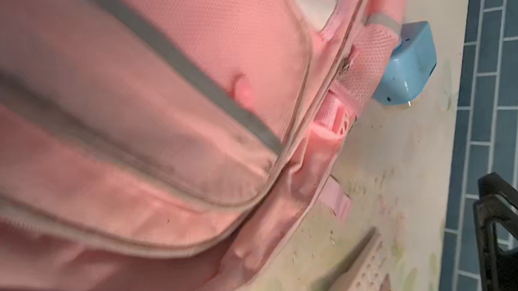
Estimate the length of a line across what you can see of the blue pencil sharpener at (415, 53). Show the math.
Real span ~ 9.3 cm
Edge pixels: (394, 105), (428, 23)
Apparent span = sqrt((428 - 394)**2 + (105 - 23)**2) = 89 px
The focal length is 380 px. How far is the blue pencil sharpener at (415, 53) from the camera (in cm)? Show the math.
Depth = focal length * real span / apparent span = 380 * 9.3 / 89 = 39.7 cm
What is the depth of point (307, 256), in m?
0.36
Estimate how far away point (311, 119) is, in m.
0.27
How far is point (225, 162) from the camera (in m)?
0.20
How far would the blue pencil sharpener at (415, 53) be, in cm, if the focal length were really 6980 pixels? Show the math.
Depth = focal length * real span / apparent span = 6980 * 9.3 / 89 = 729.4 cm
